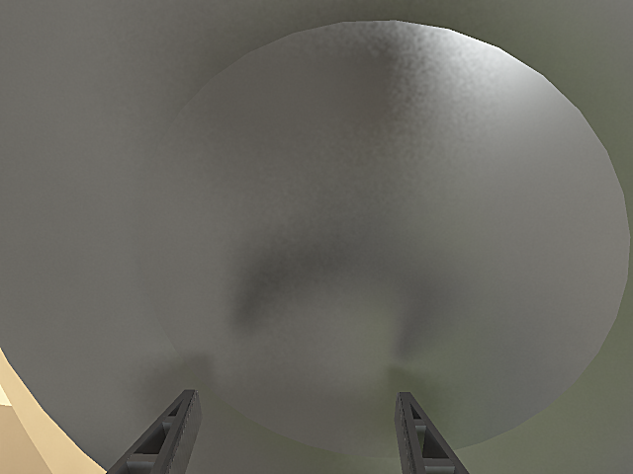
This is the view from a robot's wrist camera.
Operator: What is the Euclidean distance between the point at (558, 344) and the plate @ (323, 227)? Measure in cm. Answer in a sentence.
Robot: A string stretched from the point at (558, 344) to the plate @ (323, 227) would measure 7.7 cm.
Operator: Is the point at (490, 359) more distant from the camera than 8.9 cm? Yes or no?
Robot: yes
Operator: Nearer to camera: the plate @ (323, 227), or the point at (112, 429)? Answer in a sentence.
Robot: Of the two, the plate @ (323, 227) and the point at (112, 429), the one nearest the camera is the plate @ (323, 227).
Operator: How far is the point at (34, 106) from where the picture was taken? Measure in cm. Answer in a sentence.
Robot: The camera sees the point at (34, 106) at a depth of 11.9 cm.
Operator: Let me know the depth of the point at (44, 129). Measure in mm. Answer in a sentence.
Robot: From where the picture was taken, the point at (44, 129) is about 122 mm away.
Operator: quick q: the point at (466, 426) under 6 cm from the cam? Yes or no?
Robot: no
